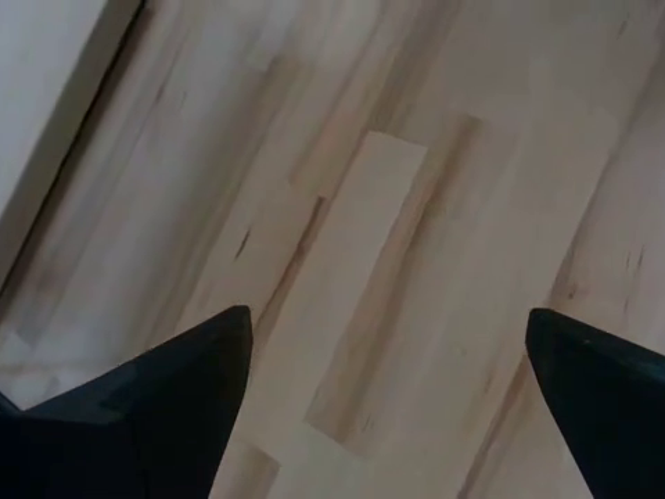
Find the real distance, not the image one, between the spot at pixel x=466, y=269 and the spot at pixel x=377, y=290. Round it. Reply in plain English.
5 centimeters
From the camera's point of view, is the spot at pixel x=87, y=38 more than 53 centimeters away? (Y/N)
N
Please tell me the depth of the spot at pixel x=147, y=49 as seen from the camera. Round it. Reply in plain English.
I'd estimate 37 centimeters.
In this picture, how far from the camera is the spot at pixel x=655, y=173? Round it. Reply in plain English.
Estimated at 22 centimeters.
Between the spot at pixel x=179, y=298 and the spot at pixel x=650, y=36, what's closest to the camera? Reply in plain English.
The spot at pixel x=650, y=36 sits closer.
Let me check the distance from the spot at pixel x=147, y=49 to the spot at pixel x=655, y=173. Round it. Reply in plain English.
Straight line: 37 centimeters.
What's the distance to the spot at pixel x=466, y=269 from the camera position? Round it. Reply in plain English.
25 centimeters or so.
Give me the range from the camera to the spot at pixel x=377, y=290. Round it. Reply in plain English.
I'd say 26 centimeters.
